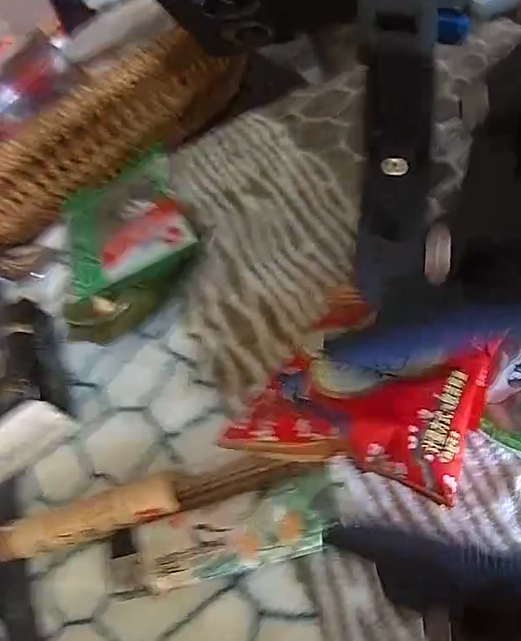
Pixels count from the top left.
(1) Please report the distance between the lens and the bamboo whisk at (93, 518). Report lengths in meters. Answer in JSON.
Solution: {"value_m": 0.163}
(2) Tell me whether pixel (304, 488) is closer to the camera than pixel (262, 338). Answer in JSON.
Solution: {"value": true}
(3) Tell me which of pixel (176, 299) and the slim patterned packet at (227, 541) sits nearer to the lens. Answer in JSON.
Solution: {"value": "slim patterned packet at (227, 541)"}
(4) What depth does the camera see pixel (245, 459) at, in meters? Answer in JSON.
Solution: {"value_m": 0.162}
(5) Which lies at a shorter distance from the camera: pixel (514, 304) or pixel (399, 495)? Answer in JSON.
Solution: {"value": "pixel (514, 304)"}
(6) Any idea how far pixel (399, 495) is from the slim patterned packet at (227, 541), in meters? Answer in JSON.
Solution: {"value_m": 0.053}
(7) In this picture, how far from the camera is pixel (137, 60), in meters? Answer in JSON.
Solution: {"value_m": 0.267}
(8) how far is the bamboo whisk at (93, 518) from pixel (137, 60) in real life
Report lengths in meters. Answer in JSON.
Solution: {"value_m": 0.240}
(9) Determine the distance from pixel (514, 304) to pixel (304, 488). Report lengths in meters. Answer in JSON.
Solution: {"value_m": 0.093}
